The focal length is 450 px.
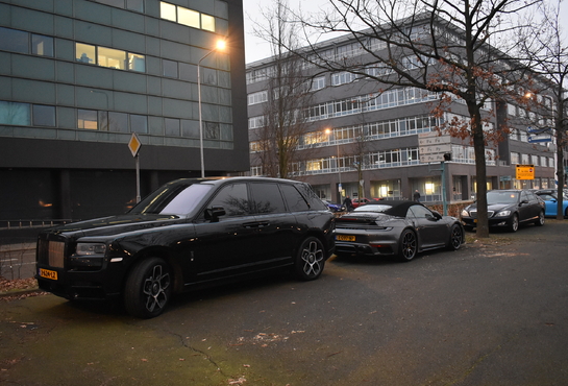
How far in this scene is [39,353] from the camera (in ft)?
14.1

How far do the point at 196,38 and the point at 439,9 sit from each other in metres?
21.8

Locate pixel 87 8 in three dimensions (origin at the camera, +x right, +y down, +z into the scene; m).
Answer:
(-11.62, -10.85, 27.04)

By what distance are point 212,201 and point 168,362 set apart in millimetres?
2804

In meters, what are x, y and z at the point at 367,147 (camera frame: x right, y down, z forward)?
(10.64, -5.77, 57.32)

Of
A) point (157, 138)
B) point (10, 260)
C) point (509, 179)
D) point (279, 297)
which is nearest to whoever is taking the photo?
point (279, 297)

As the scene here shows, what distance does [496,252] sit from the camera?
1120 centimetres

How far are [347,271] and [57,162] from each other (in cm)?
2201

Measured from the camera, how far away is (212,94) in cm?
3294

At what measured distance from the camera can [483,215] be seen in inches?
584

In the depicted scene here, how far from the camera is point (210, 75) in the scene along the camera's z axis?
3284 centimetres

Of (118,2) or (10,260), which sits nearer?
(10,260)

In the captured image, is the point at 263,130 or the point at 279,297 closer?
the point at 279,297

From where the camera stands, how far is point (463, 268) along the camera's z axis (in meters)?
8.90

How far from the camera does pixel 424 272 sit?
8522 millimetres

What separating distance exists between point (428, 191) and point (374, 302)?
52.3m

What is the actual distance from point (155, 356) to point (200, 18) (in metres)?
32.2

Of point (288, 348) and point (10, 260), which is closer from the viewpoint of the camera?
point (288, 348)

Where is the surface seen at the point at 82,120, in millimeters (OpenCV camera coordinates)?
(-11737, -4223, 26636)

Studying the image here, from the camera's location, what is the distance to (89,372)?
12.6 feet

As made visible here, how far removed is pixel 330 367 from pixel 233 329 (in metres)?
1.53

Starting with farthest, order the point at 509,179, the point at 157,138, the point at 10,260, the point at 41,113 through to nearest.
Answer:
the point at 509,179 > the point at 157,138 > the point at 41,113 > the point at 10,260

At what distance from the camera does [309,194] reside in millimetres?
8212
